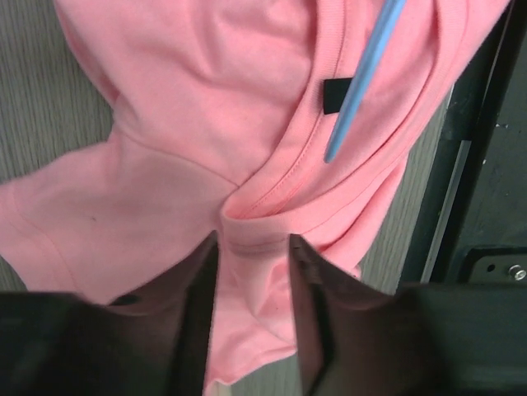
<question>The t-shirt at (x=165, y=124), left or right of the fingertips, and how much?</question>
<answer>39 mm left</answer>
